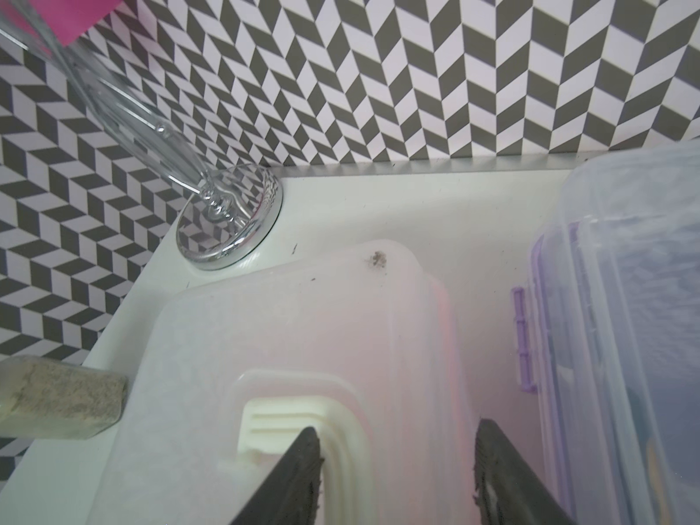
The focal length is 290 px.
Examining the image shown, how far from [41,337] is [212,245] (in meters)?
0.271

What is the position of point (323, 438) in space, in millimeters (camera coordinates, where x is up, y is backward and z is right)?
(-67, -119, -11)

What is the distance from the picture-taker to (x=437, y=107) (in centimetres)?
32.1

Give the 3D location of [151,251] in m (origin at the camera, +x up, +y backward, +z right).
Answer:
(0.016, -0.510, -0.329)

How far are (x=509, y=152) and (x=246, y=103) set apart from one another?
335 mm

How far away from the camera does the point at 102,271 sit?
464 millimetres

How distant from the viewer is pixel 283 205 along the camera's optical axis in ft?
1.183

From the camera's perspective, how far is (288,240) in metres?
0.338

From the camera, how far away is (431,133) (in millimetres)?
339

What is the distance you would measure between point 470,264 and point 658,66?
21.2 cm

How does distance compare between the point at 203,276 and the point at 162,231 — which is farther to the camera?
the point at 162,231

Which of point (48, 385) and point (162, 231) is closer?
point (48, 385)

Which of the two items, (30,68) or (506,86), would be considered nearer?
(506,86)

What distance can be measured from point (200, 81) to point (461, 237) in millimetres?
386

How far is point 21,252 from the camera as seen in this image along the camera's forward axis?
394 millimetres

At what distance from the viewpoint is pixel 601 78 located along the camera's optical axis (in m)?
0.247

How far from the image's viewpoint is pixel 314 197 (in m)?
0.348

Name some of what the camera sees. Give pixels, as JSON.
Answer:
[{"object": "cream handle", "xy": [283, 414]}]
